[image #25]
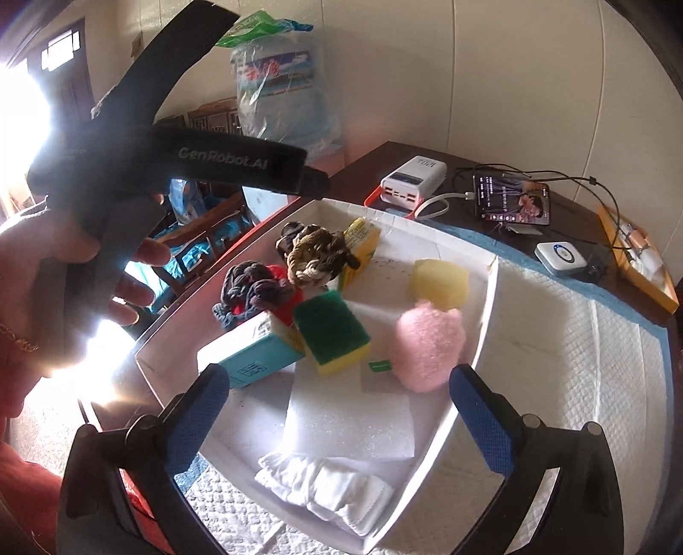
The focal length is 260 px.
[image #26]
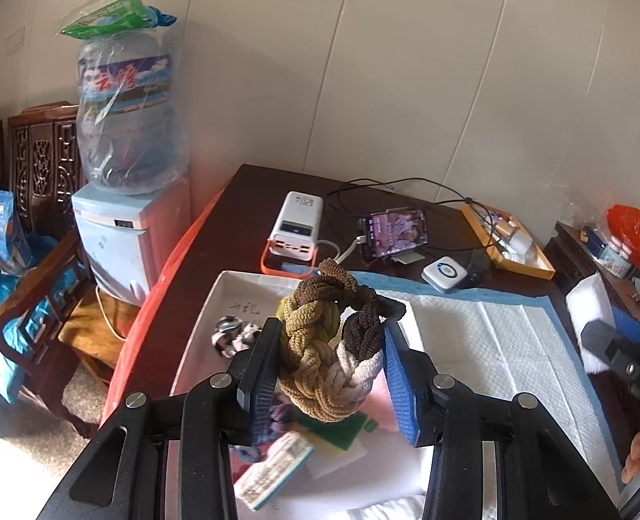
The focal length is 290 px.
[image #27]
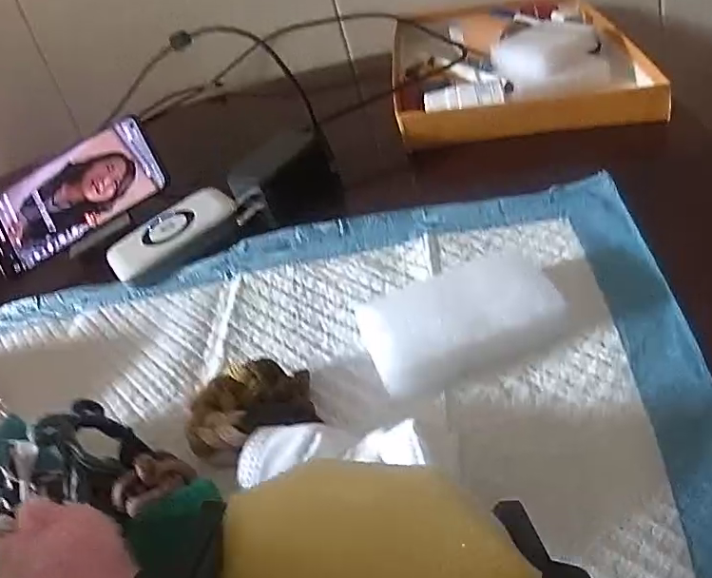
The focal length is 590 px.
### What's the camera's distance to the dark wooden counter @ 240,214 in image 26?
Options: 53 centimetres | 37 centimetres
53 centimetres

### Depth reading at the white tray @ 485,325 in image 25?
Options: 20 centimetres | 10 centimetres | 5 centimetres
20 centimetres

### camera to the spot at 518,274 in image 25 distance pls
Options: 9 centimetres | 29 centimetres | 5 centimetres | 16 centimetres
29 centimetres

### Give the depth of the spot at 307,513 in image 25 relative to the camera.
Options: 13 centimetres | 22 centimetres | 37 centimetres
13 centimetres

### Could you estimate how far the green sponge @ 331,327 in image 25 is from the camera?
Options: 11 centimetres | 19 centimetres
19 centimetres

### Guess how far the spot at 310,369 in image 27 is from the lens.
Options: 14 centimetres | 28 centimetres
28 centimetres

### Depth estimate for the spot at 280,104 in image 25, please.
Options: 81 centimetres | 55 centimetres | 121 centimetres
55 centimetres

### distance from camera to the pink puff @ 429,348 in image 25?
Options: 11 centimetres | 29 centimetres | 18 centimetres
18 centimetres

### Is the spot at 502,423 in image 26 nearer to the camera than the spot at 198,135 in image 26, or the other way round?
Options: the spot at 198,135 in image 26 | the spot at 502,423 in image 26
the spot at 502,423 in image 26

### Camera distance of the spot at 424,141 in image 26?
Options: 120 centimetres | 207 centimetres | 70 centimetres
70 centimetres

